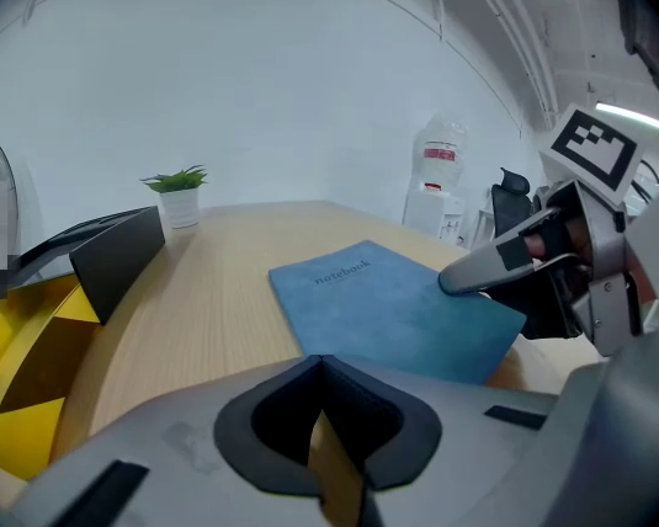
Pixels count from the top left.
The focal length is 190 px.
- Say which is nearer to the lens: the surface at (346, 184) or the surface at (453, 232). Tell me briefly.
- The surface at (346, 184), by the look of it.
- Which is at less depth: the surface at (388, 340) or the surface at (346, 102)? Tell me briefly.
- the surface at (388, 340)
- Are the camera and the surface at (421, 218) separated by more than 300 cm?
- No
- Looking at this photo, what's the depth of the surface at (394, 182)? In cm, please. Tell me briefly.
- Maybe 107.6 cm.
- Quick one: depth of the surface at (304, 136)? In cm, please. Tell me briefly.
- Roughly 73.4 cm from the viewpoint.
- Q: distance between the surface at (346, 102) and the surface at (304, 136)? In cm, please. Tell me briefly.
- Approximately 28.7 cm.
